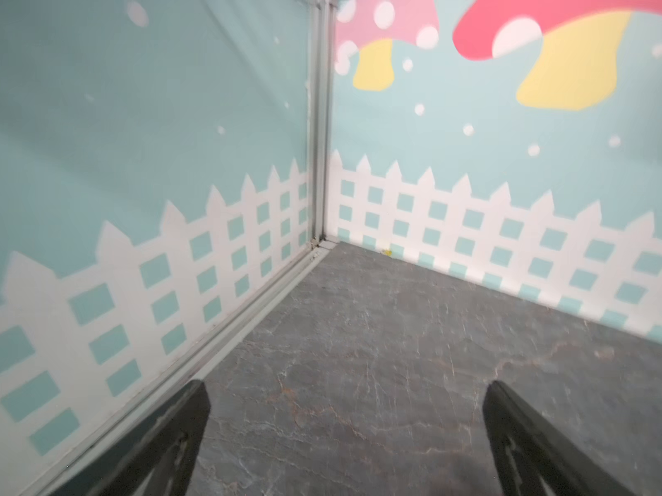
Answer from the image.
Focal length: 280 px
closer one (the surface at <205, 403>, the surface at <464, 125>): The surface at <205, 403>
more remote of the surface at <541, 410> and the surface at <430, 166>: The surface at <430, 166>
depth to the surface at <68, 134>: 22 cm
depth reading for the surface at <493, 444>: 9 cm
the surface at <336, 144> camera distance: 53 cm
